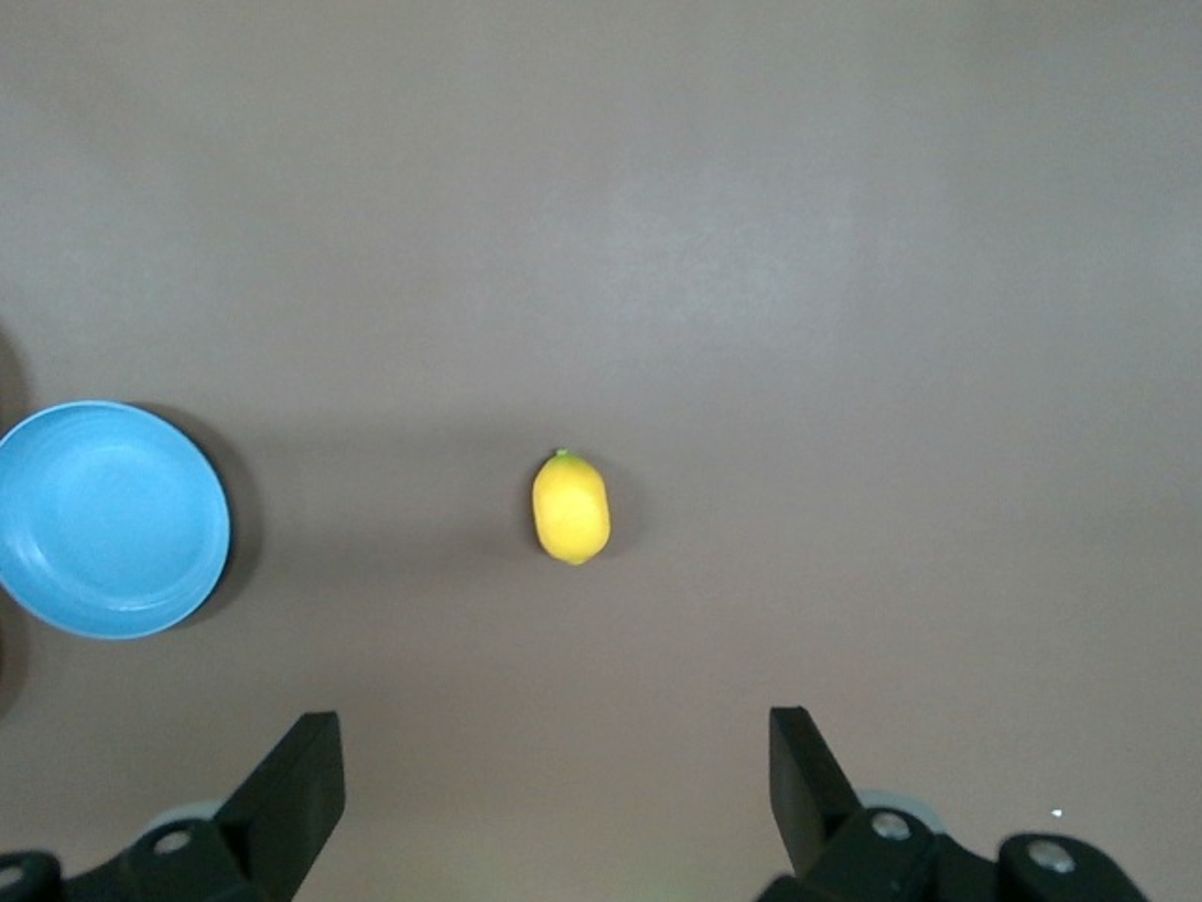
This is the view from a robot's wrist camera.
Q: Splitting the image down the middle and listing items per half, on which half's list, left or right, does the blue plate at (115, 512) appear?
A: Left.
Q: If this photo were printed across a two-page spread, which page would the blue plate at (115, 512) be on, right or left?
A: Left.
